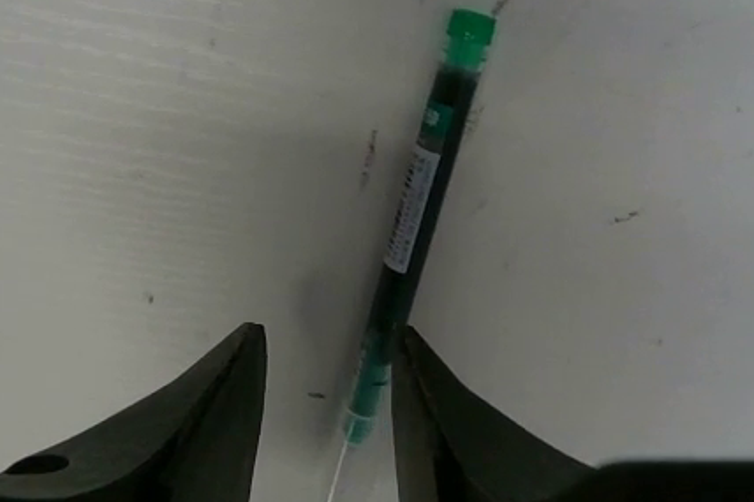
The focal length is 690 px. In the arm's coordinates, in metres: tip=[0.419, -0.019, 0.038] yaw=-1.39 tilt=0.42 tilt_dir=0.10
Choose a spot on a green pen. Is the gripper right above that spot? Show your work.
Green pen: pixel (467, 30)
Spot straight below the gripper: (327, 279)
Offset right in the picture ≈ 0.028 m
Offset up in the picture ≈ 0.061 m
Picture right, in the arm's axes = (cos(yaw), sin(yaw)) = (cos(-1.39), sin(-1.39)) = (0.180, -0.984)
Picture up, in the arm's axes = (-sin(yaw), cos(yaw)) = (0.984, 0.180)
Move = offset right · picture right + offset up · picture up = 0.028 · (0.180, -0.984) + 0.061 · (0.984, 0.180) = (0.065, -0.017) m
New position = tip + move = (0.419, -0.019) + (0.065, -0.017) = (0.484, -0.036) m
Distance to move = √(0.065² + (-0.017)²) = 0.067 m
Lined up (within 0.02 m)? 0.067 ≥ 0.02, so no
